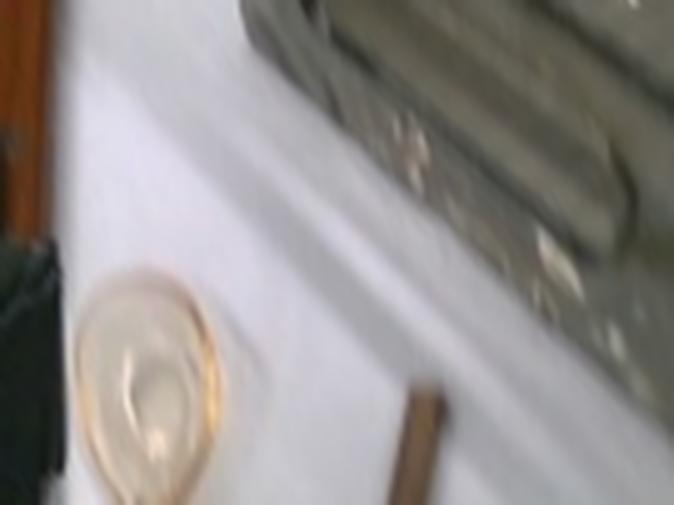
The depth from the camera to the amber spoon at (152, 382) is 20.8 cm.
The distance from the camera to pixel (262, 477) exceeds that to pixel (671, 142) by 5.5 cm.
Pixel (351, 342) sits 21.1 cm from the camera.
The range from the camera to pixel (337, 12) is 20.6 cm.
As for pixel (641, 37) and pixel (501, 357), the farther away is pixel (641, 37).
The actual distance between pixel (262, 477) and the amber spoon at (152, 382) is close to 2.9 cm.
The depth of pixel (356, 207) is 22.8 cm.
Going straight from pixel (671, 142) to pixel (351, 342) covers 8.6 cm.
